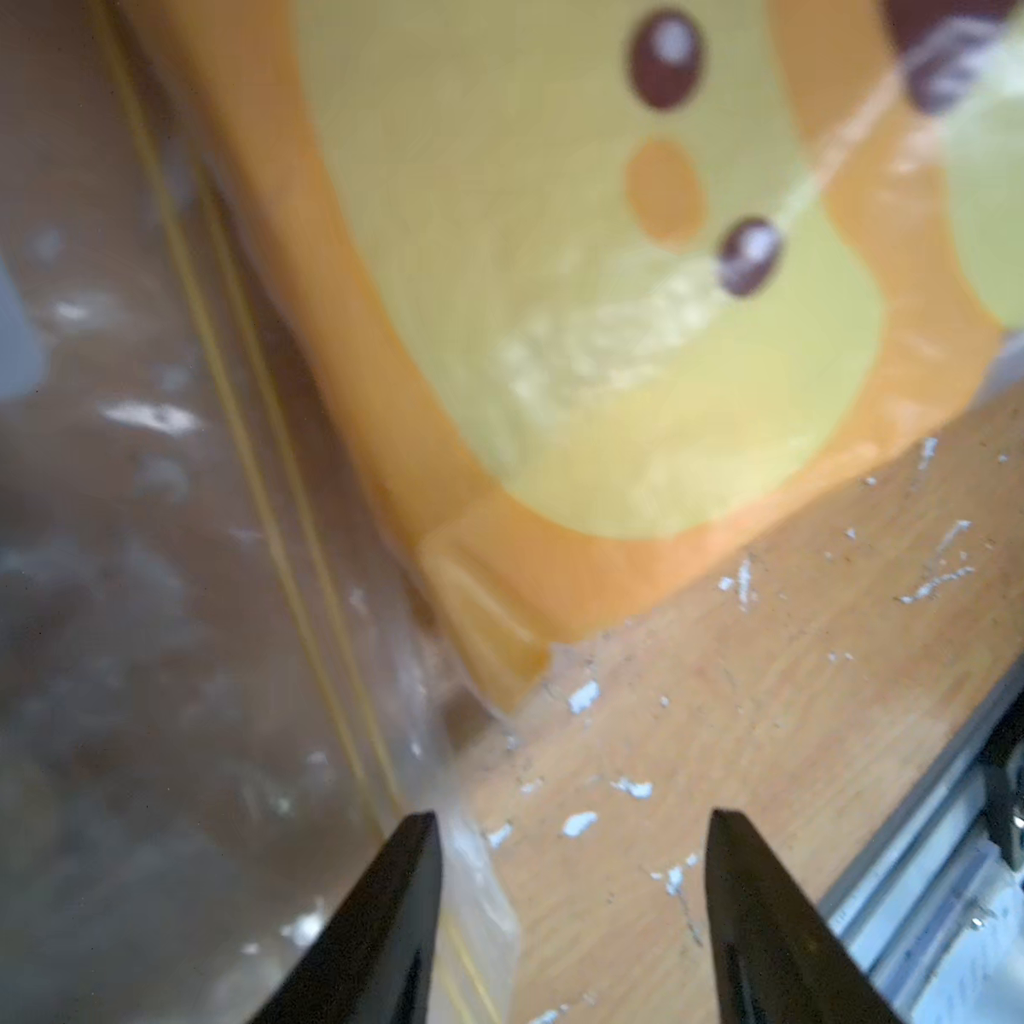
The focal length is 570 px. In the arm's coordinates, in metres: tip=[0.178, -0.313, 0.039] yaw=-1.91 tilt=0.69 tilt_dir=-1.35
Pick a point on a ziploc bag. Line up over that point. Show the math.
Ziploc bag: at (84, 744)
Going straight down, the gripper lands at: (479, 759)
Error right in the image ≈ -0.063 m
Error up in the image ≈ 0.021 m
Image right, in the arm's axes = (cos(yaw), sin(yaw)) = (cos(-1.91), sin(-1.91)) = (-0.333, -0.943)
Image up, in the arm's axes = (-sin(yaw), cos(yaw)) = (0.943, -0.333)
Move = error right × image right + error up × image up = -0.063 × (-0.333, -0.943) + 0.021 × (0.943, -0.333) = (0.041, 0.052) m
Target = tip + move = (0.178, -0.313) + (0.041, 0.052) = (0.219, -0.261) m
Length of the move = √(0.041² + 0.052²) = 0.066 m
Already lined up (within 0.02 m)? 0.066 ≥ 0.02, so no
